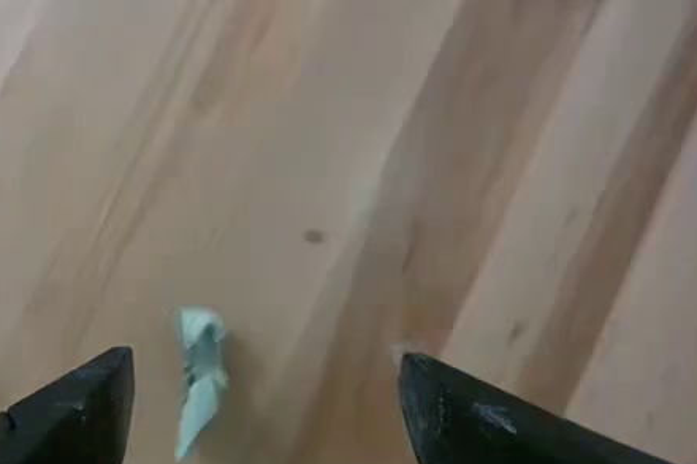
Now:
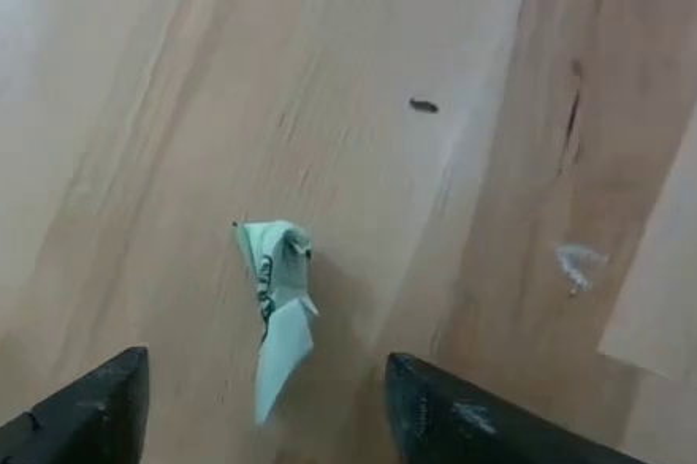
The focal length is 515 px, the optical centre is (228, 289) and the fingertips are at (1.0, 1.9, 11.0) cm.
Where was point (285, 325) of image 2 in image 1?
[201, 393]
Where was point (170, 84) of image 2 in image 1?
[133, 197]
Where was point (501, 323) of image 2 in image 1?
[350, 405]
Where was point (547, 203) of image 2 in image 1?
[389, 313]
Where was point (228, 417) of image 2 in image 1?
[154, 455]
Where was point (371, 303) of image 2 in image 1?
[264, 379]
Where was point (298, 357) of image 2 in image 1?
[208, 417]
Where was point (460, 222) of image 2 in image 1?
[329, 323]
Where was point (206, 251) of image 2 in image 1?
[149, 330]
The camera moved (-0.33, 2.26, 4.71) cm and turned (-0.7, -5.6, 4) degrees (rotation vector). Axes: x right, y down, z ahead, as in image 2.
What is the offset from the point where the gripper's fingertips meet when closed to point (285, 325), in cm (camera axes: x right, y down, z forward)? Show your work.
In image 1: (201, 393)
Lens distortion: small
Corrected for the turn = (201, 393) rotated by (0.7, 5.6, -4) degrees = (258, 386)
Disparity in y = 386 - 325 = 61 px
Pixels from centre = 386 - 289 = 97 px
Depth = (focal length * move down - pixels from centre * move ahead) / disparity = (515 * 2.26 - 97 * 4.71) / 61 = (1163.9 - 456.87) / 61 = 707.03 / 61 = 11.6 cm
Right of the camera = (x - centre x) * depth / focal length = (285 - 228) * 11.6 / 515 = 1.3 cm
Down from the camera = (y - centre y) * depth / focal length = (325 - 289) * 11.6 / 515 = 0.8 cm
From the fingertips = (right, down, depth) - fingertips = (1.3, 0.8, 11.6) - (1.0, 1.9, 11.0) = (0.3, -1.1, 0.6) cm
Between the fingers? maybe
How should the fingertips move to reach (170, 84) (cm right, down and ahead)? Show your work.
In image 1: (133, 197)
Lens distortion: small
Corrected for the turn = (133, 197) rotated by (0.7, 5.6, -4) degrees = (178, 197)
Disparity in y = 197 - 84 = 113 px
Pixels from centre = 197 - 289 = -92 px
Depth = (focal length * move down - pixels from centre * move ahead) / disparity = (515 * 2.26 - (-92) * 4.71) / 113 = (1163.9 - (-433.32)) / 113 = 1597.22 / 113 = 14.1 cm
Right of the camera = (x - centre x) * depth / focal length = (170 - 228) * 14.1 / 515 = -1.6 cm
Down from the camera = (y - centre y) * depth / focal length = (84 - 289) * 14.1 / 515 = -5.6 cm
From the fingertips = (right, down, depth) - fingertips = (-1.6, -5.6, 14.1) - (1.0, 1.9, 11.0) = (-2.6, -7.5, 3.1) cm
Between the fingers? no
